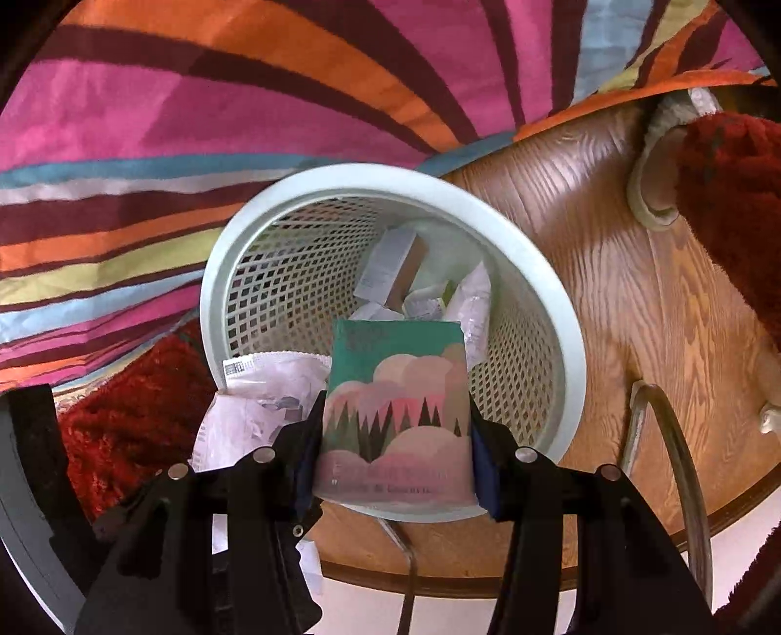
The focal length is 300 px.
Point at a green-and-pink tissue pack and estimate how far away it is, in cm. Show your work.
Location: (397, 391)
Edge pixels: (322, 421), (470, 421)
Apparent span = 470 - 322 = 148 px
True span ≈ 4.9 cm
Distance = focal length · true span / apparent span = 300 · 4.9 / 148 = 9.9 cm
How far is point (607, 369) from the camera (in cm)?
32.5
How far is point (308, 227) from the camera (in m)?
0.192
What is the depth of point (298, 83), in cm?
6.4
